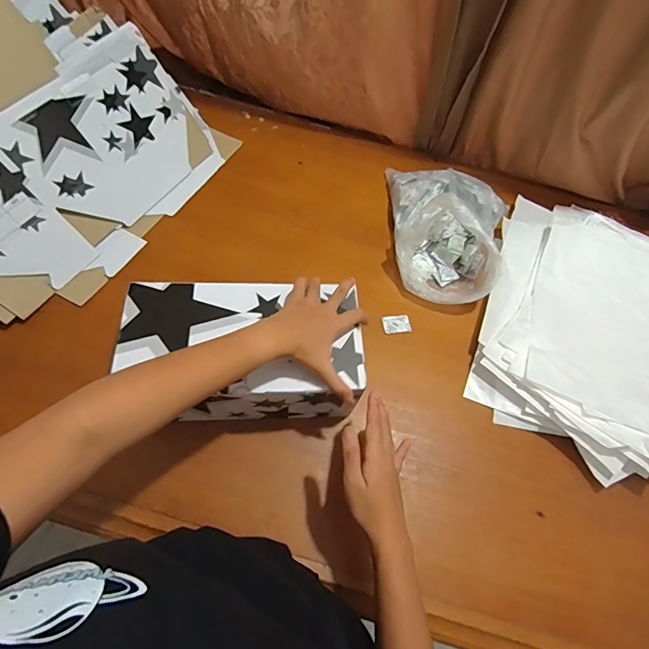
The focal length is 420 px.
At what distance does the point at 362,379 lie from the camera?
0.483 meters

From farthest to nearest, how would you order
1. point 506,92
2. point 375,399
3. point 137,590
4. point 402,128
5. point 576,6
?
point 402,128 → point 506,92 → point 576,6 → point 375,399 → point 137,590

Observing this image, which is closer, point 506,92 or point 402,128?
point 506,92

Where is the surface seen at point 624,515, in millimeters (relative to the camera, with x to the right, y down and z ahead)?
(380, 242, 534)

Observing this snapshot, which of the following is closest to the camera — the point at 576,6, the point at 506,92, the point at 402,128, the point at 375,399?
the point at 375,399

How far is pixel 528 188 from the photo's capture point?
83.5 cm

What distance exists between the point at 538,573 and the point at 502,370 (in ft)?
0.807

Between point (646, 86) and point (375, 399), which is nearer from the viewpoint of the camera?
point (375, 399)

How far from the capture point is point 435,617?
0.477 meters

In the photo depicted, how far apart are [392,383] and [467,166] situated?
20.11 inches

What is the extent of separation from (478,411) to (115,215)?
2.022ft

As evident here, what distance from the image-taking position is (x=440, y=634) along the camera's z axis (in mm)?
472

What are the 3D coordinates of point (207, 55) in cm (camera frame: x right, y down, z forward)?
(-22.8, -52.6, 82.4)

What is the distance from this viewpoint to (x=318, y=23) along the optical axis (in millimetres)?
652

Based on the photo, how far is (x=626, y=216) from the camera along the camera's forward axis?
2.777 feet

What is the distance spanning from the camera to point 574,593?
49.6 centimetres

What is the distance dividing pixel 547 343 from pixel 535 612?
332 millimetres

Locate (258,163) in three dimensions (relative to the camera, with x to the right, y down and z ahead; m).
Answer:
(-0.120, -0.290, 0.761)

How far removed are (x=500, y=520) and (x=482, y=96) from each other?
65.6cm

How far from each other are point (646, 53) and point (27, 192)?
83.8 cm

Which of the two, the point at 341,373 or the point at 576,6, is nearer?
the point at 341,373

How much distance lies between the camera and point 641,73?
0.576 metres

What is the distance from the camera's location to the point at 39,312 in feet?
1.918
